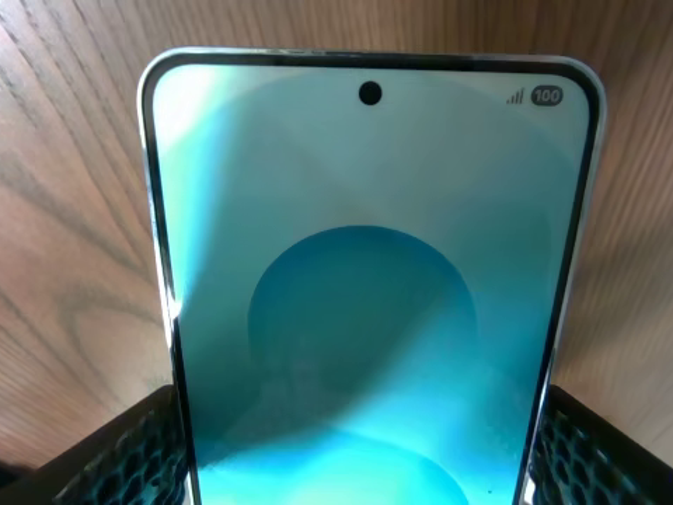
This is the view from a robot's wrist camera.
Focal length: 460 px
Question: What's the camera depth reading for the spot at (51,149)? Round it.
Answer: ~19 cm

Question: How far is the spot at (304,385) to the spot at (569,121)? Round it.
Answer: ~6 cm

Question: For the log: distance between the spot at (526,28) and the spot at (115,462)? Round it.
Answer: ~19 cm

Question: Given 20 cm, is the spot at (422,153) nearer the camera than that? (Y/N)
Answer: Y

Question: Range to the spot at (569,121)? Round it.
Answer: ~7 cm

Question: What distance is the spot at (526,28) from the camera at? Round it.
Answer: ~18 cm

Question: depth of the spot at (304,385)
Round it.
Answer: ~9 cm

